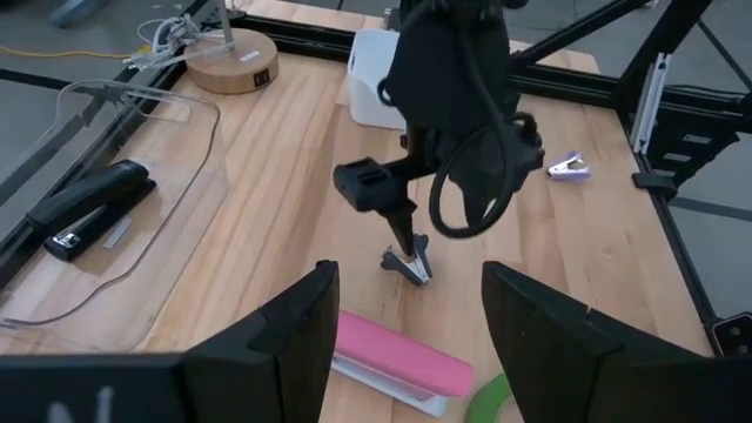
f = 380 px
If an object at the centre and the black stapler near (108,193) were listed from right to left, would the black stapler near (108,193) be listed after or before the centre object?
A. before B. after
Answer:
B
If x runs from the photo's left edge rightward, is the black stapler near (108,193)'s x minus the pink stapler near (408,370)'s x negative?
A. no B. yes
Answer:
B
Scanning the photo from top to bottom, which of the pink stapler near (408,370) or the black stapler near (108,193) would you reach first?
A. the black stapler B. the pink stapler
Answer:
A
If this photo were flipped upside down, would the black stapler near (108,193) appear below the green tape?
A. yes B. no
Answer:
A
